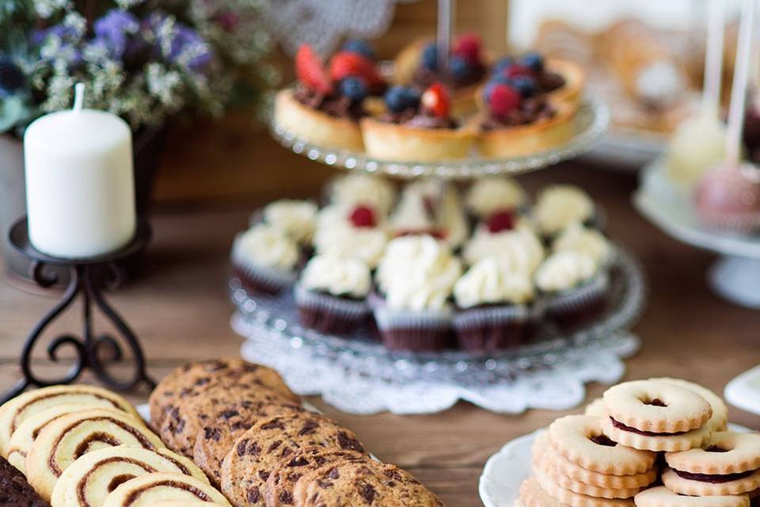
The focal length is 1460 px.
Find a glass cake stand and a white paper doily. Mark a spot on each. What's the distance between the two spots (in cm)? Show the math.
Glass cake stand: pixel (450, 360), depth ~ 101.9 cm
White paper doily: pixel (435, 392), depth ~ 100.9 cm
Gap across the image ~ 2.4 cm
Depth gap = 101.9 - 100.9 = 1.0 cm
Straight-line distance = sqrt(gap across the image**2 + depth gap**2) = sqrt(2.4**2 + 1.0**2) = 2.6 cm
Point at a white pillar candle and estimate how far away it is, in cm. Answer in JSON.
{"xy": [79, 182], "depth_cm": 89.5}
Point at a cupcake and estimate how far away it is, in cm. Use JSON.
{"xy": [416, 294], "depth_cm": 100.6}
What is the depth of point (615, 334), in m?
1.09
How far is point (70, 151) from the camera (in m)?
0.89
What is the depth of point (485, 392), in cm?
101.1
